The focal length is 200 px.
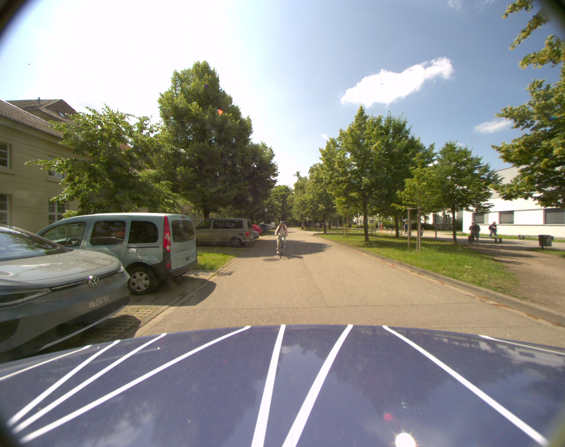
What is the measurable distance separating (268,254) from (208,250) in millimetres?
4025

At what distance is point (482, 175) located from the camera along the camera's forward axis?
11989mm

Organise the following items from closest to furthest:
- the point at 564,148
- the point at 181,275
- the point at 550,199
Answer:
the point at 181,275 < the point at 564,148 < the point at 550,199

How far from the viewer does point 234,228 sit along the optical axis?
1340 centimetres

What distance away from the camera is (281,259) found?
9397 millimetres

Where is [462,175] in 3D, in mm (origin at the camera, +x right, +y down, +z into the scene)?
(12201, -3388, 13511)

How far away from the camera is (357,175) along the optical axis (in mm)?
11540

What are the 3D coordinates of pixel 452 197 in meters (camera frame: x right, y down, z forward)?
(11.56, -1.93, 13.58)

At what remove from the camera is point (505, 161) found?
899 centimetres

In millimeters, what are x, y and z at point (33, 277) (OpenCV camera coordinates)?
(-3120, 643, 2470)

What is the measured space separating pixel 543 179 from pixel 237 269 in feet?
44.6

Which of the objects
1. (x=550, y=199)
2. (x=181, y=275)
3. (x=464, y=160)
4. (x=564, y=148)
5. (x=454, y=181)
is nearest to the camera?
(x=181, y=275)

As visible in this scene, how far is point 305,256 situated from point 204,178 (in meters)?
9.72

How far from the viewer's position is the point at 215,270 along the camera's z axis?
713 centimetres

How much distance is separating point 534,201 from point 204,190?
16857mm

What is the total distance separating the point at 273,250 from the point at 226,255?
3.36 m

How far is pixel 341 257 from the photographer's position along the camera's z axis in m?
9.41

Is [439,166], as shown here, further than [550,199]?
Yes

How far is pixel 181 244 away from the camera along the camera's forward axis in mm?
4933

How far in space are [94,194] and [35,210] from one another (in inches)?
415

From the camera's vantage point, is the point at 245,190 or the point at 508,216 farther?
the point at 508,216

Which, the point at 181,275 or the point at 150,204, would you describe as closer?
the point at 181,275

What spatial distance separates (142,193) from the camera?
25.0 feet
